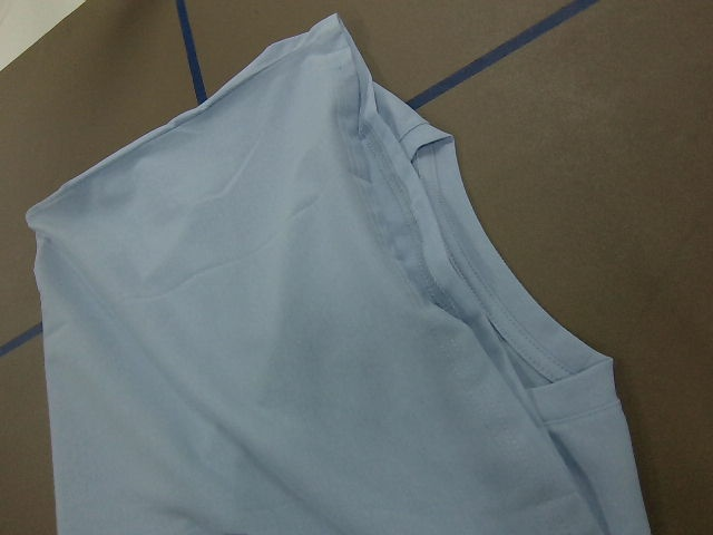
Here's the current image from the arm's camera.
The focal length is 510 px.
- The surface at (59, 222) is how far from the camera?
- 472 mm.
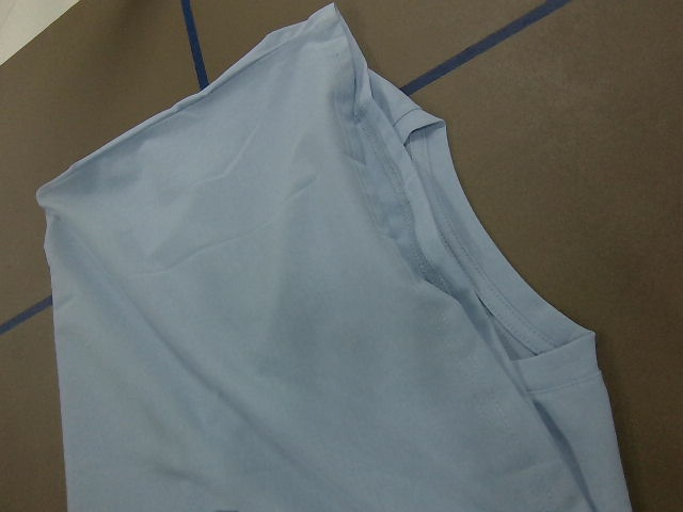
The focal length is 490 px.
- The surface at (215, 140) is how far from the camera?
- 421 mm.
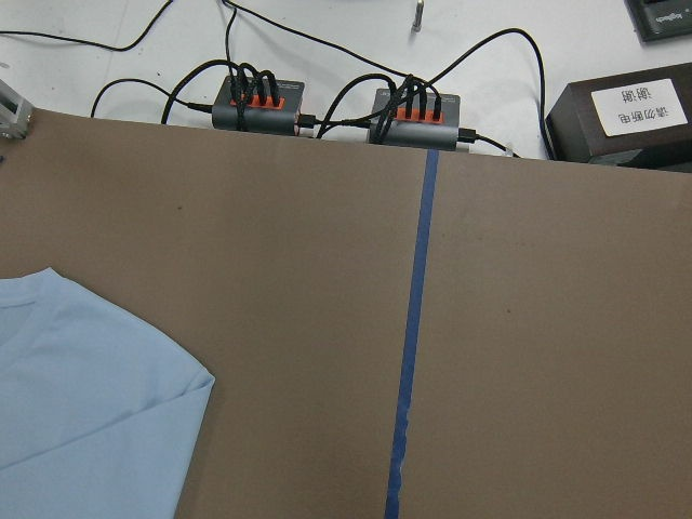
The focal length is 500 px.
- The surface at (663, 277) is how far from the camera?
- 408 mm.
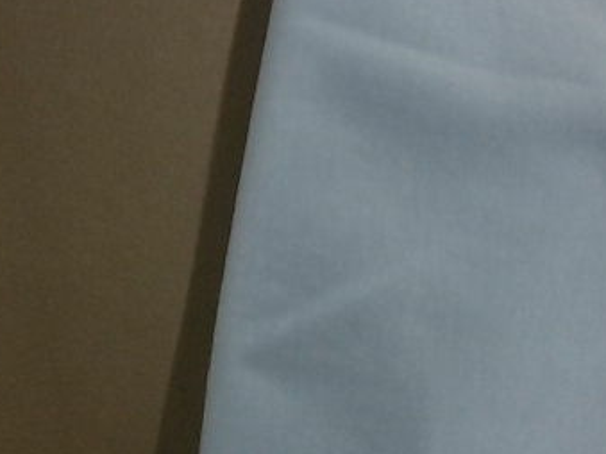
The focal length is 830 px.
- The surface at (61, 313) is how far from the camera?
- 155 mm.
